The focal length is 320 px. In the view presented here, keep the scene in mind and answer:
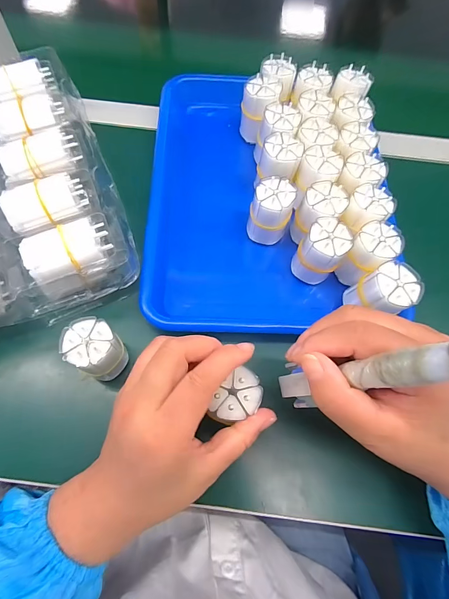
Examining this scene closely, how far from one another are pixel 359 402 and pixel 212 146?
33.1cm

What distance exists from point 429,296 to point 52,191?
1222 millimetres

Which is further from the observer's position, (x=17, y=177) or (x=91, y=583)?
(x=17, y=177)

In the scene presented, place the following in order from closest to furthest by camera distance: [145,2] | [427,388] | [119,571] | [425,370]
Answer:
[425,370]
[427,388]
[119,571]
[145,2]

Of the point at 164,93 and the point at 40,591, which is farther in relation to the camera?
the point at 164,93

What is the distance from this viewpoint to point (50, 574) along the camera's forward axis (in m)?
0.185

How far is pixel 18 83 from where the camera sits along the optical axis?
31.9 cm

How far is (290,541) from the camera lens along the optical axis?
36.5 cm

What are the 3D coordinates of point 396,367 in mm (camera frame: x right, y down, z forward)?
(78, 31, 151)

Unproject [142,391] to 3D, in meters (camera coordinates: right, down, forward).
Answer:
(-0.050, 0.056, 0.190)

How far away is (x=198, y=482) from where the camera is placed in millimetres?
196

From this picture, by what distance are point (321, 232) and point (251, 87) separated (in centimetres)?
18.9

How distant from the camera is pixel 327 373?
177 mm

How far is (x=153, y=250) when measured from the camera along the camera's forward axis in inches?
11.96

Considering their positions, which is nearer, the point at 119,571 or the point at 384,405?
the point at 384,405

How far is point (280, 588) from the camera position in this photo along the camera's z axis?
0.266 m

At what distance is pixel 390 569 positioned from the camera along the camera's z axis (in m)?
0.635

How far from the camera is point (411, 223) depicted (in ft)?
3.394

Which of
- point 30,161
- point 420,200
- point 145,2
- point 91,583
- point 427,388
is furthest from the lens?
point 145,2

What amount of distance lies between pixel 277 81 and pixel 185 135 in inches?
4.48

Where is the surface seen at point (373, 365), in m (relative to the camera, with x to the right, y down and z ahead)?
(0.073, 0.033, 0.161)

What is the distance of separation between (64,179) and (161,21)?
121.0 cm

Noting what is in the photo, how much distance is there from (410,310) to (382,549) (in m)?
0.631
